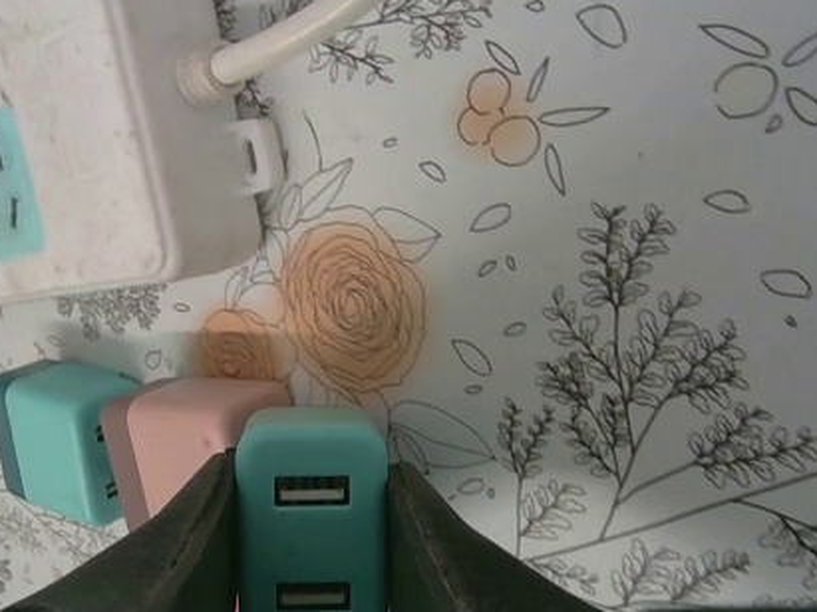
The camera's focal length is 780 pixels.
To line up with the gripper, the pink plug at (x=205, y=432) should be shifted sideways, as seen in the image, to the right.
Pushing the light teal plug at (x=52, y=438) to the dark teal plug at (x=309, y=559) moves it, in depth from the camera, closer
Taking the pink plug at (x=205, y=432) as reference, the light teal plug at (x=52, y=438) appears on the left side in the photo.
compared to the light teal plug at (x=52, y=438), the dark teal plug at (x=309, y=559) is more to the right in this shot.
